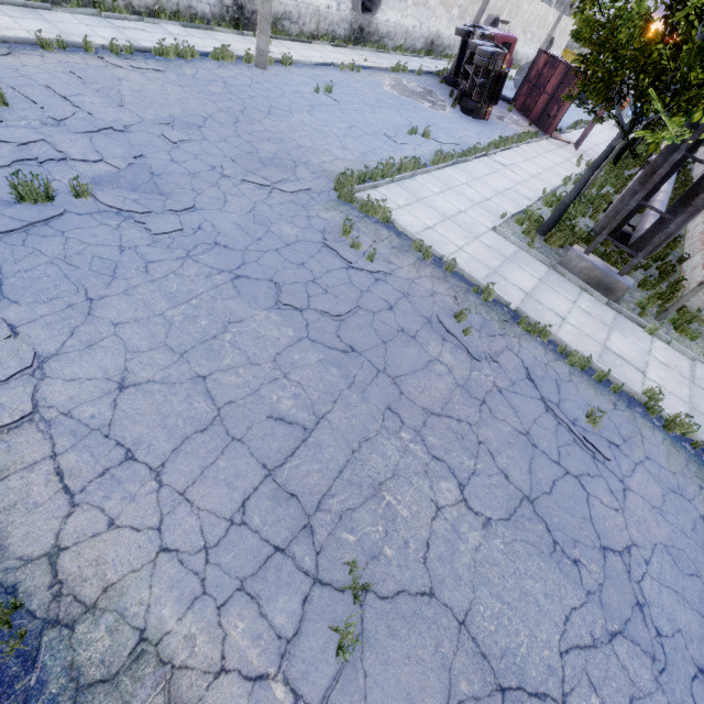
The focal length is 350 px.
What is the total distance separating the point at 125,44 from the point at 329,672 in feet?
55.0

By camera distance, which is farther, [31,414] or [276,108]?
[276,108]

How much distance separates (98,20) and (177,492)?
16732mm

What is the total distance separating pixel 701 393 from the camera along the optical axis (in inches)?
311

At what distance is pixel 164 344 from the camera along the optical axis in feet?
15.8

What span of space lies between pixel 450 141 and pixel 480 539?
15.3 m

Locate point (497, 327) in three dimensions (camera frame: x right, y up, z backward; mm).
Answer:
(2966, 504, -7164)

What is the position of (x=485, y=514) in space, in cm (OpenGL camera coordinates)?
(174, -211, -459)

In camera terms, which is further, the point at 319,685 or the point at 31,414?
the point at 31,414

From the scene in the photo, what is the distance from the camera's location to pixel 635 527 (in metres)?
5.12

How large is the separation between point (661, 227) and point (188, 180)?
36.6 feet

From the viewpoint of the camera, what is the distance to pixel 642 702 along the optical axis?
3.74 meters

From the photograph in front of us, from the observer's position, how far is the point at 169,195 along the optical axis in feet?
22.9

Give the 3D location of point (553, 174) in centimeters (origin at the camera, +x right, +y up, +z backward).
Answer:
(924, 813, -1611)

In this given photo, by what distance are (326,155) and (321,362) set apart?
767cm

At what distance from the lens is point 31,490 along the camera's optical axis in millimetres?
3408

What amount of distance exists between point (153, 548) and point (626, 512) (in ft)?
20.7

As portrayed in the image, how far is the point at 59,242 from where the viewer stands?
5438 millimetres

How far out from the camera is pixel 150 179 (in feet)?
22.8

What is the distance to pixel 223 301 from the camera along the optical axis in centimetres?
562

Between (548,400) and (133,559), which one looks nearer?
(133,559)

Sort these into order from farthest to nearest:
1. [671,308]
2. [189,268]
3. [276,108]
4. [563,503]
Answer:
[276,108], [671,308], [189,268], [563,503]

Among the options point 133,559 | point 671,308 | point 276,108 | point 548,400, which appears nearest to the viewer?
point 133,559
